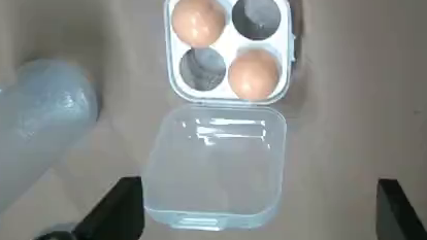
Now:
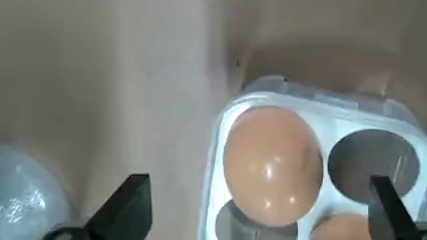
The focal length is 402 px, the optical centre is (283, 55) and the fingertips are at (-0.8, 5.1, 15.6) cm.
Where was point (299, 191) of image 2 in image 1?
[209, 25]
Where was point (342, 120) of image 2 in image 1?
out of view
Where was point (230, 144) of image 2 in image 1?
[173, 14]
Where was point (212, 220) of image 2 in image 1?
[177, 66]
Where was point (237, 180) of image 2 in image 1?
[178, 28]
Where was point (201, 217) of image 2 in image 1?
[169, 65]
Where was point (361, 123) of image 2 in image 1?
out of view
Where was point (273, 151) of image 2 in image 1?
[194, 10]
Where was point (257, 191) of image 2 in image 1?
[188, 30]
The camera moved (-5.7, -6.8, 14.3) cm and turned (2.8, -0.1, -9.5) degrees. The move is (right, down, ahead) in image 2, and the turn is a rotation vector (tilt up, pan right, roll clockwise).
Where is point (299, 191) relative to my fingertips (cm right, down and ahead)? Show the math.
Match in image 1: (209, 25)
Lens distortion: small
Without the rotation = (209, 25) rotated by (-2.8, 0.1, 9.5) degrees = (214, 33)
Disparity in y = 33 − 191 = -158 px
Pixels from centre = 33 − 55 = -22 px
Depth = (focal length × move down − pixels from centre × move ahead) ÷ disparity = (402 × (-6.8) − (-22) × 14.3) ÷ (-158) = (-2733.6 − (-314.6)) ÷ (-158) = -2419 ÷ (-158) = 15.3 cm
Right of the camera = (x − centre x) × depth ÷ focal length = (299 − 283) × 15.3 ÷ 402 = 0.6 cm
Down from the camera = (y − centre y) × depth ÷ focal length = (191 − 55) × 15.3 ÷ 402 = 5.2 cm
Offset = (right, down, depth) − fingertips = (0.6, 5.2, 15.3) − (-0.8, 5.1, 15.6) = (1.4, 0.1, -0.3) cm
If I closed now, would that point be between the fingertips? yes
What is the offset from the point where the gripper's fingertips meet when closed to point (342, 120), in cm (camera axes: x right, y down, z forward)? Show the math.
Match in image 1: out of view, so can't triangulate
Estimated depth ≈ 16.8 cm
Right of the camera = (x − centre x) × depth ÷ focal length = (342 − 283) × 16.8 ÷ 402 = 2.5 cm
Down from the camera = (y − centre y) × depth ÷ focal length = (120 − 55) × 16.8 ÷ 402 = 2.7 cm
Offset = (right, down, depth) − fingertips = (2.5, 2.7, 16.8) − (-0.8, 5.1, 15.6) = (3.3, -2.4, 1.2) cm
If I closed now, would that point be between the fingertips? no
